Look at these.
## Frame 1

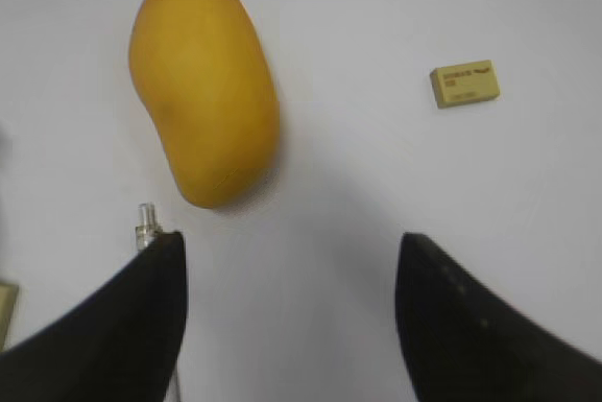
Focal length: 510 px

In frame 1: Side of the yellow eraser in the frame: right.
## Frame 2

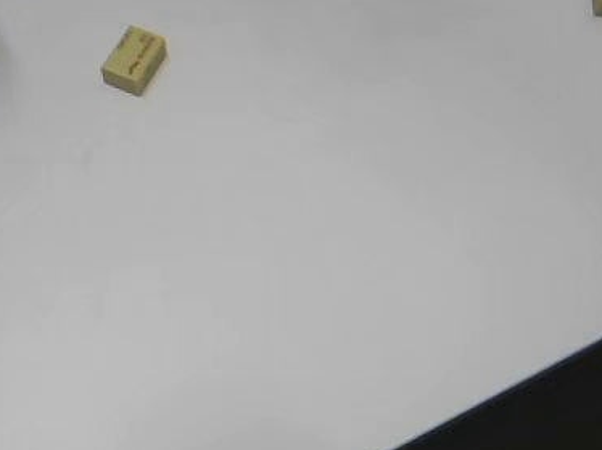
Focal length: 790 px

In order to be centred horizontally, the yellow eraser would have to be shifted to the right.
